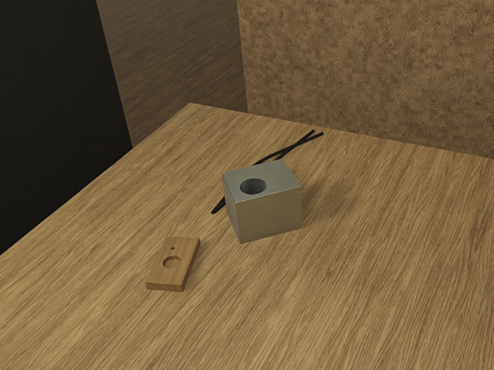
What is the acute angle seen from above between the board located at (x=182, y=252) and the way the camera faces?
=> 14°
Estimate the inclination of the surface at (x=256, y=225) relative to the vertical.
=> 0°
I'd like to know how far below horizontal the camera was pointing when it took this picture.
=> 36°
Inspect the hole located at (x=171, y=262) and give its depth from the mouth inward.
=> 6 mm
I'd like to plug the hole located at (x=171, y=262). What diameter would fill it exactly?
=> 24 mm
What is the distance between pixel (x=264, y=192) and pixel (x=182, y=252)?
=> 135 mm
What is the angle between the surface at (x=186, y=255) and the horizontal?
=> 0°
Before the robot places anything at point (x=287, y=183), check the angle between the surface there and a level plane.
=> 0°
